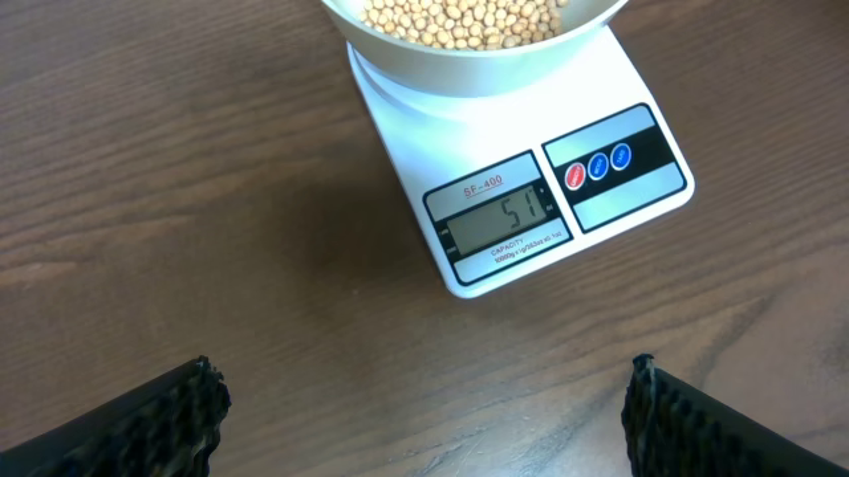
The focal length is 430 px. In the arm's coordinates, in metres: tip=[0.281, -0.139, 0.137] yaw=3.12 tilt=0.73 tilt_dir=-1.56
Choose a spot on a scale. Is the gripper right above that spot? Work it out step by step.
Scale: at (540, 166)
Going straight down, the gripper lands at: (431, 372)
Offset right in the image: about 0.060 m
Offset up in the image: about 0.110 m
Image right, in the arm's axes = (cos(yaw), sin(yaw)) = (cos(3.12), sin(3.12)) = (-1.000, 0.022)
Image up, in the arm's axes = (-sin(yaw), cos(yaw)) = (-0.022, -1.000)
Move = offset right * image right + offset up * image up = 0.060 * (-1.000, 0.022) + 0.110 * (-0.022, -1.000) = (-0.062, -0.109) m
Goal = tip + move = (0.281, -0.139) + (-0.062, -0.109) = (0.219, -0.248) m
Distance to move = sqrt((-0.062)^2 + (-0.109)^2) = 0.125 m
Lined up (within 0.02 m)? 0.125 >= 0.02, so no
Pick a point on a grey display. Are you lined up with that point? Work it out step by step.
Grey display: at (514, 212)
Going straight down, the gripper lands at: (431, 372)
Offset right in the image: about 0.044 m
Offset up in the image: about 0.084 m
Image right, in the arm's axes = (cos(yaw), sin(yaw)) = (cos(3.12), sin(3.12)) = (-1.000, 0.022)
Image up, in the arm's axes = (-sin(yaw), cos(yaw)) = (-0.022, -1.000)
Move = offset right * image right + offset up * image up = 0.044 * (-1.000, 0.022) + 0.084 * (-0.022, -1.000) = (-0.046, -0.083) m
Goal = tip + move = (0.281, -0.139) + (-0.046, -0.083) = (0.235, -0.222) m
Distance to move = sqrt((-0.046)^2 + (-0.083)^2) = 0.095 m
Lined up (within 0.02 m)? 0.095 >= 0.02, so no
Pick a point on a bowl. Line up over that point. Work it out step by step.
Bowl: at (443, 72)
Going straight down, the gripper lands at: (431, 372)
Offset right in the image: about 0.005 m
Offset up in the image: about 0.120 m
Image right, in the arm's axes = (cos(yaw), sin(yaw)) = (cos(3.12), sin(3.12)) = (-1.000, 0.022)
Image up, in the arm's axes = (-sin(yaw), cos(yaw)) = (-0.022, -1.000)
Move = offset right * image right + offset up * image up = 0.005 * (-1.000, 0.022) + 0.120 * (-0.022, -1.000) = (-0.008, -0.120) m
Goal = tip + move = (0.281, -0.139) + (-0.008, -0.120) = (0.273, -0.259) m
Distance to move = sqrt((-0.008)^2 + (-0.120)^2) = 0.120 m
Lined up before the move (within 0.02 m)? 0.120 >= 0.02, so no
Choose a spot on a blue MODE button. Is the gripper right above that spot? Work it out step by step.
Blue MODE button: at (620, 157)
Going straight down, the gripper lands at: (431, 372)
Offset right in the image: about 0.105 m
Offset up in the image: about 0.116 m
Image right, in the arm's axes = (cos(yaw), sin(yaw)) = (cos(3.12), sin(3.12)) = (-1.000, 0.022)
Image up, in the arm's axes = (-sin(yaw), cos(yaw)) = (-0.022, -1.000)
Move = offset right * image right + offset up * image up = 0.105 * (-1.000, 0.022) + 0.116 * (-0.022, -1.000) = (-0.108, -0.114) m
Goal = tip + move = (0.281, -0.139) + (-0.108, -0.114) = (0.173, -0.253) m
Distance to move = sqrt((-0.108)^2 + (-0.114)^2) = 0.157 m
Lined up (within 0.02 m)? 0.157 >= 0.02, so no
